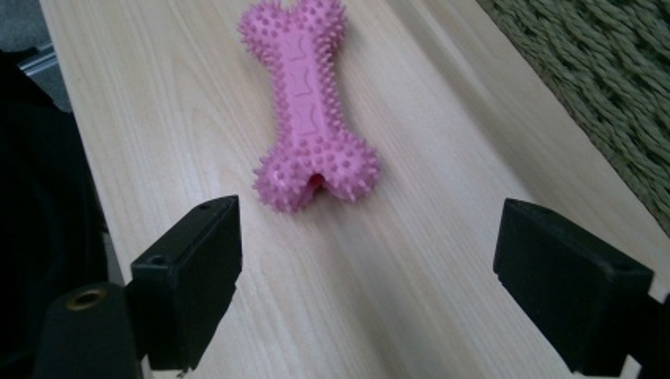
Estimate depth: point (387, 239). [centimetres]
16.6 cm
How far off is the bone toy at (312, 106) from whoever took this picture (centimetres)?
15.7 cm
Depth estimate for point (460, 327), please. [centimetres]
15.2 cm
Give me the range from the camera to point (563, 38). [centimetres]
15.7 cm
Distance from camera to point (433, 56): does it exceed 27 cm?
nope
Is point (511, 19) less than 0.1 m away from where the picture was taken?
nope
